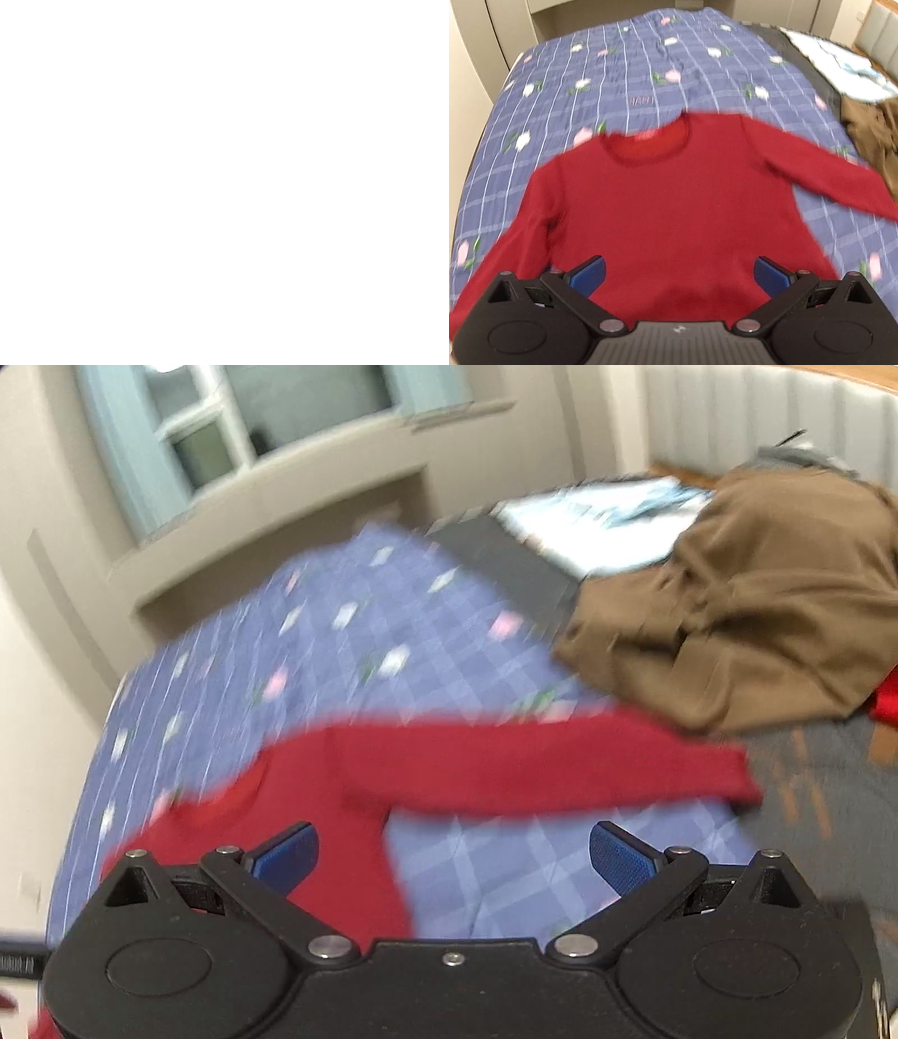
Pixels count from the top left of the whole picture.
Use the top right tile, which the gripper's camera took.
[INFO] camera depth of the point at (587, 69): 62 centimetres.
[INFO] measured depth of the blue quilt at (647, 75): 59 centimetres.
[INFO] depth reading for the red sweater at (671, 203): 35 centimetres.
